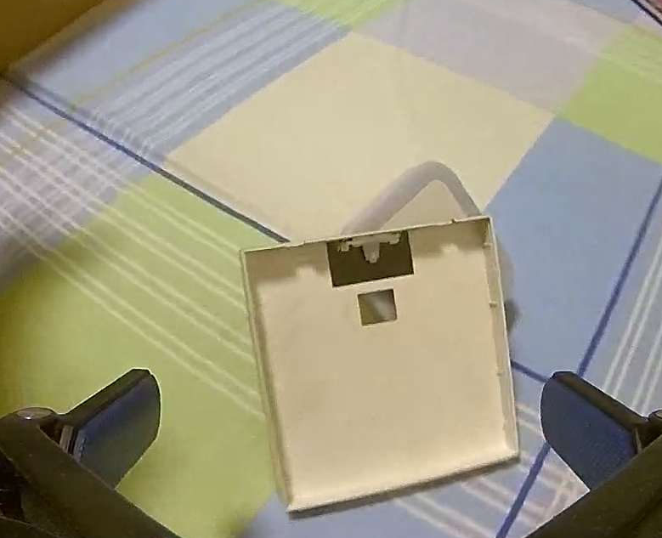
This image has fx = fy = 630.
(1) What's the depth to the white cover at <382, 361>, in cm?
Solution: 21.3 centimetres.
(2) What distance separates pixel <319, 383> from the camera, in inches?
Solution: 8.1 inches.
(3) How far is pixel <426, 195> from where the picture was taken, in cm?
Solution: 23.3 centimetres.
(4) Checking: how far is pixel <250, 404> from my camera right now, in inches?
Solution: 9.2 inches.
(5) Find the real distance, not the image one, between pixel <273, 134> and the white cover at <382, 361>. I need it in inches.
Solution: 6.4 inches.
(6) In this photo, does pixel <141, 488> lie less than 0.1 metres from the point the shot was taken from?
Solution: No.
